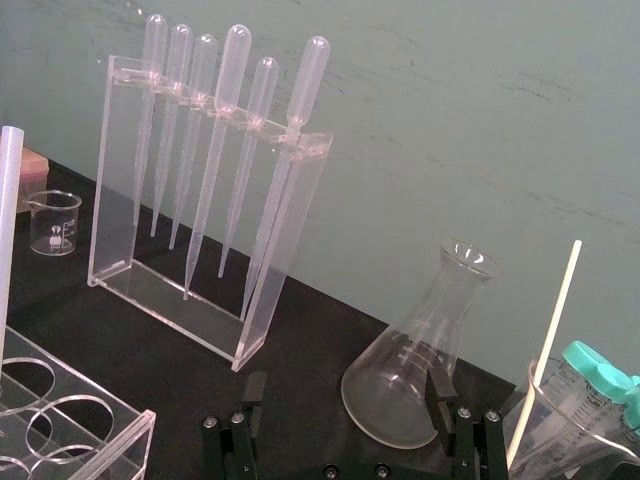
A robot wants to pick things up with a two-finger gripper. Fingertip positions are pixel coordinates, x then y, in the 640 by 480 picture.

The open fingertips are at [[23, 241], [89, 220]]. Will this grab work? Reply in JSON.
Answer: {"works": true}

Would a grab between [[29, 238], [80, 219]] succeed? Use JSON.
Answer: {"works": true}

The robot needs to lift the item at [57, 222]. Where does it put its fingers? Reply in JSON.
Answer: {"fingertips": [[8, 227], [92, 229]]}

